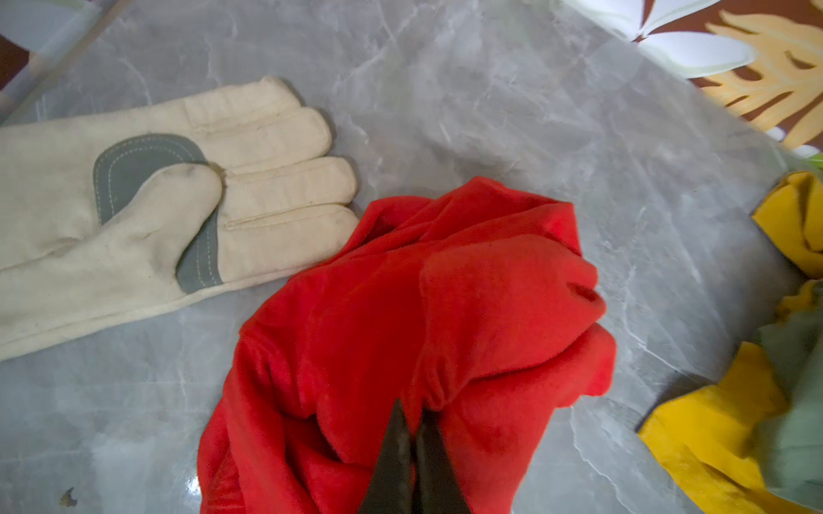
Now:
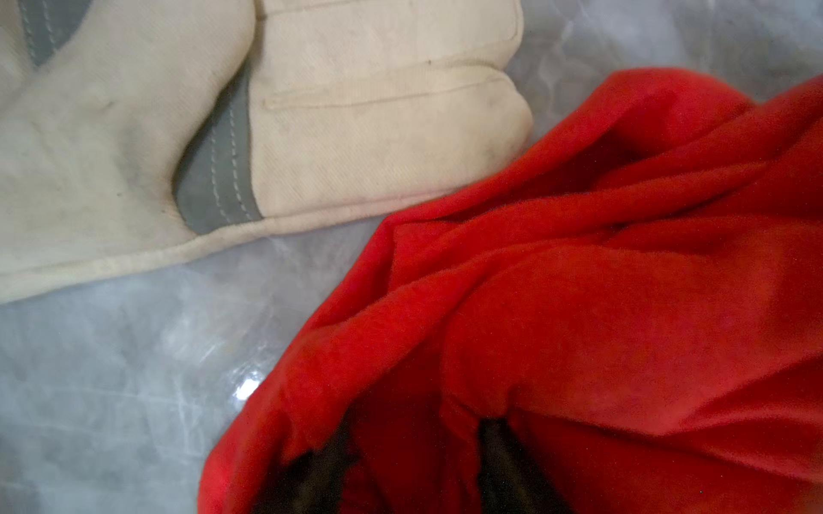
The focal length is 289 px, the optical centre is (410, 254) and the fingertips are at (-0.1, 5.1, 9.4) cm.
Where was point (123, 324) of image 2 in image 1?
[146, 344]
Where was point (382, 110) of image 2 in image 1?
[285, 227]
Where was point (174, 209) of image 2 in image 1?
[176, 282]
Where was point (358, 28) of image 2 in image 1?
[274, 189]
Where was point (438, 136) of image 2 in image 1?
[312, 238]
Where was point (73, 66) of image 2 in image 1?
[130, 218]
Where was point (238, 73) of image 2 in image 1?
[212, 213]
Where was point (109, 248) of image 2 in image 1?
[138, 304]
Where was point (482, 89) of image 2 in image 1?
[333, 215]
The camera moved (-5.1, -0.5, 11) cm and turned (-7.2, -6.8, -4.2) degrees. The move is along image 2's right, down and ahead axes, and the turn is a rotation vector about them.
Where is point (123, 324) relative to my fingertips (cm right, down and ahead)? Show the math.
Match in image 1: (146, 344)
Lens distortion: small
Corrected for the turn = (146, 344) rotated by (7.2, 6.8, 4.2) degrees = (205, 283)
Parallax in x = 205 - 123 = 82 px
Pixels from centre = 205 - 410 = -205 px
Depth = (focal length · move right - pixels from centre · move ahead) / parallax = (289 · (-5.1) - (-205) · 11) / 82 = (-1473.9 - (-2255)) / 82 = 781.1 / 82 = 9.5 cm
Right of the camera = (x - centre x) · depth / focal length = (123 - 410) · 9.5 / 289 = -9.4 cm
Down from the camera = (y - centre y) · depth / focal length = (324 - 254) · 9.5 / 289 = 2.3 cm
From the fingertips = (right, down, depth) - fingertips = (-9.4, 2.3, 9.5) - (-0.1, 5.1, 9.4) = (-9.3, -2.8, 0.1) cm
Between the fingers? no
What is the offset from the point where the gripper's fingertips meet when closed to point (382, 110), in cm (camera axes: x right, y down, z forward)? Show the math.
Match in image 1: (285, 227)
Lens distortion: small, but non-square pixels can throw off triangulation
Estimated depth ≈ 9.6 cm
Right of the camera ≈ -0.9 cm
Down from the camera ≈ -4.4 cm
From the fingertips = (right, down, depth) - fingertips = (-0.9, -4.4, 9.6) - (-0.1, 5.1, 9.4) = (-0.8, -9.5, 0.2) cm
Between the fingers? no
